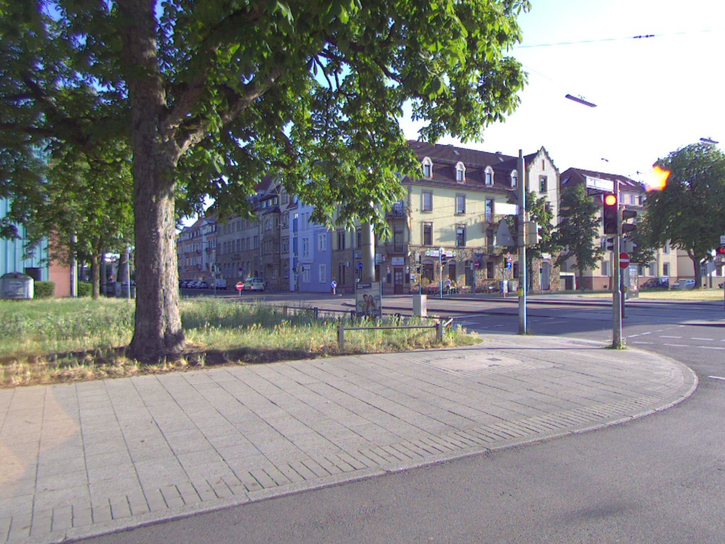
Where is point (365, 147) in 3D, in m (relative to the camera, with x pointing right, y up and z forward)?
(0.07, 2.42, 10.66)

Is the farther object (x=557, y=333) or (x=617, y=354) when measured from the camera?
(x=557, y=333)

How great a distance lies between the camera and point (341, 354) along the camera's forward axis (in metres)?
8.40

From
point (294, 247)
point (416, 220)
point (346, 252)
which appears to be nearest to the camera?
point (416, 220)

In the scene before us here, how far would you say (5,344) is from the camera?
894 centimetres

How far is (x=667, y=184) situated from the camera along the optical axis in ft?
190

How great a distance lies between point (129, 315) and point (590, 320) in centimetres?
1346

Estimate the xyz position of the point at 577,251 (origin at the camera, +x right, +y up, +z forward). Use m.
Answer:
(19.89, 1.86, 47.54)

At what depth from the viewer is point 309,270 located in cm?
7119

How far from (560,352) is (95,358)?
7.18 m

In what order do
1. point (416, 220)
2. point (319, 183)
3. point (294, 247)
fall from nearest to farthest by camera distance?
point (319, 183) → point (416, 220) → point (294, 247)

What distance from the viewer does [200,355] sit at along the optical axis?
7.88 metres

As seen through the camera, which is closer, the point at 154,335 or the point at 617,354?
the point at 154,335

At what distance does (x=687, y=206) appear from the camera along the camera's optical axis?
5799cm

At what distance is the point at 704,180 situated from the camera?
55132mm

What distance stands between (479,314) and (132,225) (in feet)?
45.7

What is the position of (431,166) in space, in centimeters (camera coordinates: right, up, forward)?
(760, 1116, 5777)

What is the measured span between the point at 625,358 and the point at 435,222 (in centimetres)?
4918

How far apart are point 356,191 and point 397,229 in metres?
44.6

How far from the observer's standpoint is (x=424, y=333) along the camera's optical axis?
35.1 ft

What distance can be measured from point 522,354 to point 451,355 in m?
1.30

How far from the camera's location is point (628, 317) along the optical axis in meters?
16.5

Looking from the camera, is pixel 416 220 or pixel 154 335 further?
pixel 416 220
